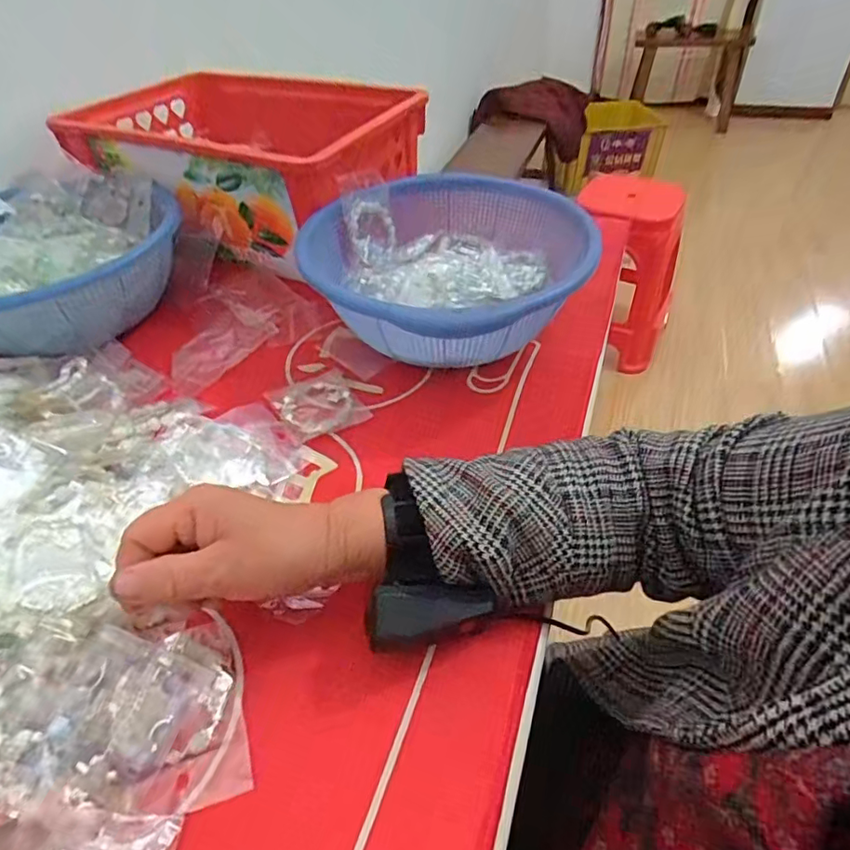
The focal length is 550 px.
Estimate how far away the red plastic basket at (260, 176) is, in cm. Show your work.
Endpoints: (47, 128), (418, 164)
Real size: about 45.0 cm
Size in pixels = sqrt((418 - 47)^2 + (164 - 128)^2) = 373 px
Depth = focal length * real size / size in pixels = 550 * 45.0 / 373 = 66.4 cm
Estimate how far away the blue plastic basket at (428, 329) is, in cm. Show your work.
Endpoints: (293, 254), (601, 254)
Real size: about 28.9 cm
Size in pixels = 601 - 293 = 308 px
Depth = focal length * real size / size in pixels = 550 * 28.9 / 308 = 51.6 cm
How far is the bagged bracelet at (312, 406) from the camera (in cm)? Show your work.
Endpoints: (266, 396), (371, 416)
Real size: about 9.2 cm
Size in pixels = sqrt((371 - 266)^2 + (416 - 396)^2) = 107 px
Depth = focal length * real size / size in pixels = 550 * 9.2 / 107 = 47.3 cm
